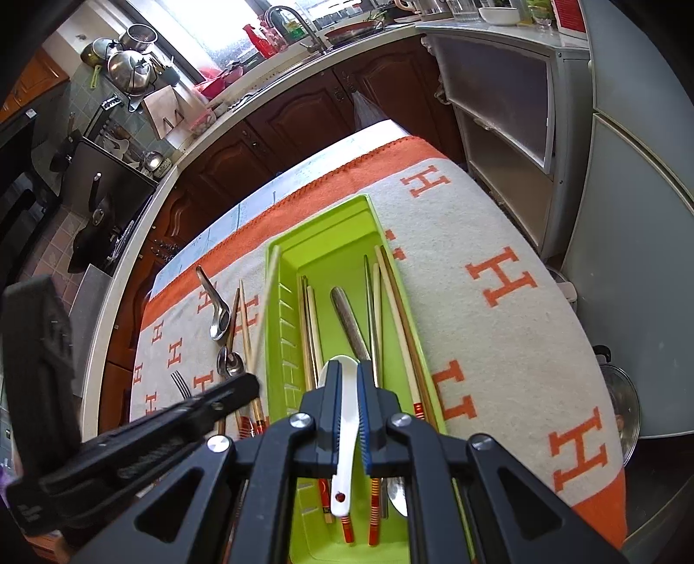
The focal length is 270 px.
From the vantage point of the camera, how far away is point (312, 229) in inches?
10.35

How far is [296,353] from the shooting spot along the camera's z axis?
231 mm

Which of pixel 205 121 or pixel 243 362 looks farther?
pixel 205 121

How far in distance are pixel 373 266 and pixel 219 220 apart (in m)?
0.414

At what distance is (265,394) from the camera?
243 millimetres

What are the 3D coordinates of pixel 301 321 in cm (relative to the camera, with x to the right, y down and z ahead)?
(-4.5, 2.2, 25.2)

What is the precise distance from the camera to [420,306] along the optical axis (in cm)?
21.3

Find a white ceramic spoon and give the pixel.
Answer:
[343,456]

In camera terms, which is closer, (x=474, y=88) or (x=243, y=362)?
(x=243, y=362)

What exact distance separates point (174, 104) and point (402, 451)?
154.9cm

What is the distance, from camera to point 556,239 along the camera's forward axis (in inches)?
22.45

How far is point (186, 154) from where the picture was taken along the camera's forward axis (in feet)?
2.752

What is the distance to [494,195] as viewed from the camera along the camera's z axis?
0.839 meters

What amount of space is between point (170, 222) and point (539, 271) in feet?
3.325

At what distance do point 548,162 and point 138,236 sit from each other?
110.7 centimetres

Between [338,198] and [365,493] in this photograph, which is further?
[338,198]

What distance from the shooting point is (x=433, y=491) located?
48mm

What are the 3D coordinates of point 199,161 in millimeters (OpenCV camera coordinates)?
(-601, -558, 846)
